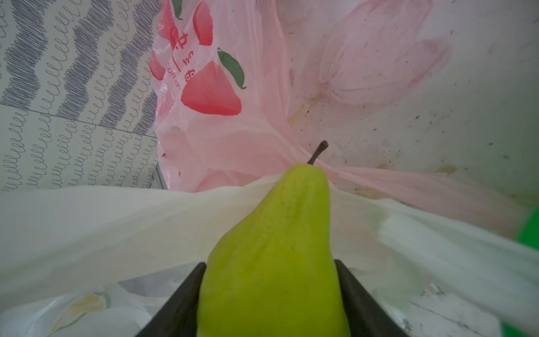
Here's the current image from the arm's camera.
Is the pink bag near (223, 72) beyond where the jaws end up after a 3in advance along their pointing direction? Reply YES or NO. -> YES.
How far is the pink bag from the tool's pointing line, up or down, in the wrist camera image? -> 3in up.
hmm, the pink bag... left of my hand or right? -> Left.
